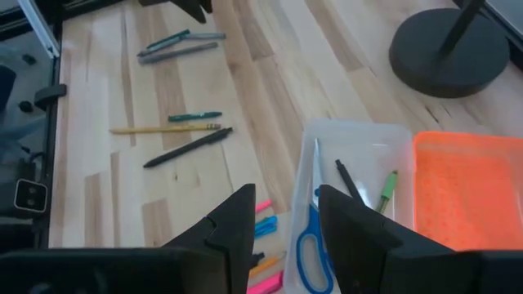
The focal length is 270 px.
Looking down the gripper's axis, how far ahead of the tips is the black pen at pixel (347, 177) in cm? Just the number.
21.2
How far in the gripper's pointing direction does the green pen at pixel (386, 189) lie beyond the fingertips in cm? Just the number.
18.8
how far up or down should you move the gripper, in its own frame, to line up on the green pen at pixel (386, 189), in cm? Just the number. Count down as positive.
+10.4
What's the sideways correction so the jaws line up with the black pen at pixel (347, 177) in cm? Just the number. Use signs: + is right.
+9.9
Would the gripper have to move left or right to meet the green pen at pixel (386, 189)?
right
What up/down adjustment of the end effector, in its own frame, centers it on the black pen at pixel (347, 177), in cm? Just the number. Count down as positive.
+9.9
